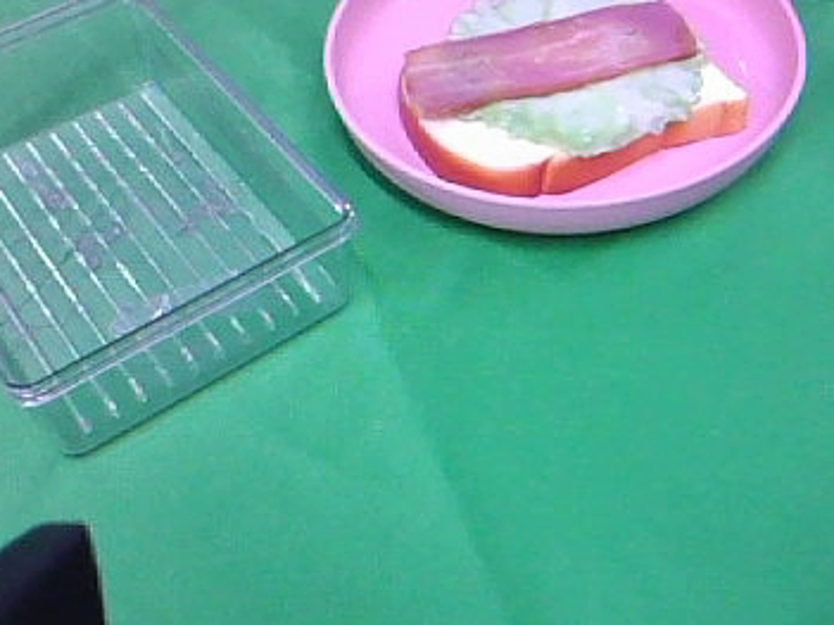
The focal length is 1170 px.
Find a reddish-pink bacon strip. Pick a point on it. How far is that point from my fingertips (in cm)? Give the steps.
Where the fingertips would meet: pixel (471, 598), depth: about 12.1 cm
Reddish-pink bacon strip: pixel (464, 74), depth: about 50.8 cm
Forward = object depth - fingertip depth = 50.8 - 12.1 = 38.7 cm
Right of the fingertips: about -0.3 cm
Down from the fingertips: about -12.5 cm
Distance = sqrt(forward^2 + right^2 + down^2) = sqrt(38.7^2 + (-0.3)^2 + (-12.5)^2) = 40.7 cm
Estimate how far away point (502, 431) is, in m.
0.424
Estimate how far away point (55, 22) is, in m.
0.516
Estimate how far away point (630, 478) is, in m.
0.410
